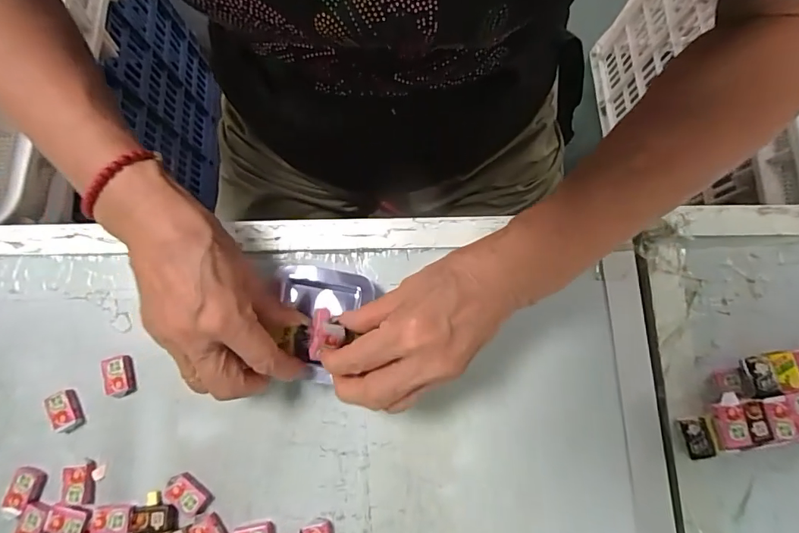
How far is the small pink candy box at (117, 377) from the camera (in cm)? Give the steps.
Edge pixels: (118, 355), (118, 399)
Real size: about 3.2 cm
Size in the image = 399 - 355 = 44 px
Focal length: about 440 px
Distance from the camera = focal length * real size / size in the image = 440 * 3.2 / 44 = 32.0 cm
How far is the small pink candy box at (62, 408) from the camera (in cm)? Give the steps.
Edge pixels: (56, 392), (70, 432)
Real size: about 3.0 cm
Size in the image = sqrt((70 - 56)^2 + (432 - 392)^2) = 42 px
Distance from the camera = focal length * real size / size in the image = 440 * 3.0 / 42 = 31.4 cm
